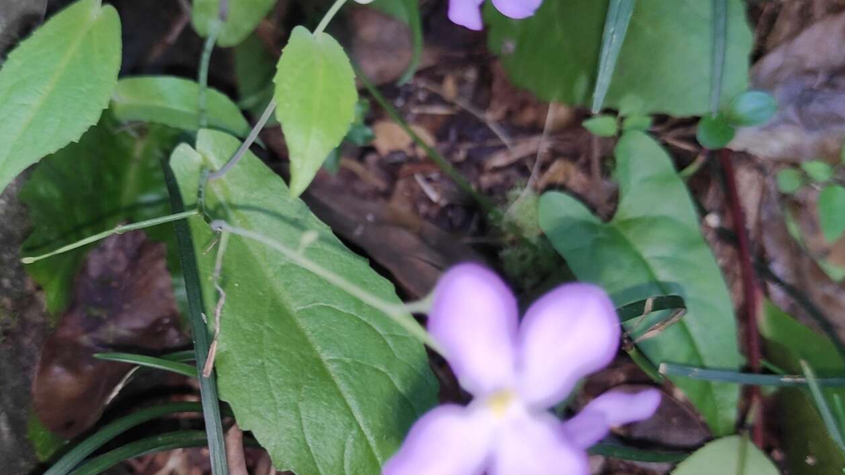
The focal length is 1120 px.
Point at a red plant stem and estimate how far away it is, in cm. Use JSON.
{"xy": [747, 290], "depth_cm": 24.7}
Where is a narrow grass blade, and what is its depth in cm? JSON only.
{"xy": [212, 422], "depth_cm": 20.0}
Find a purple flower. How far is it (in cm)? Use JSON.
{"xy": [512, 404], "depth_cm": 14.1}
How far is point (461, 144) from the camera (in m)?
0.279
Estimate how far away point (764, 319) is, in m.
0.252
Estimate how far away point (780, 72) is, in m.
0.268
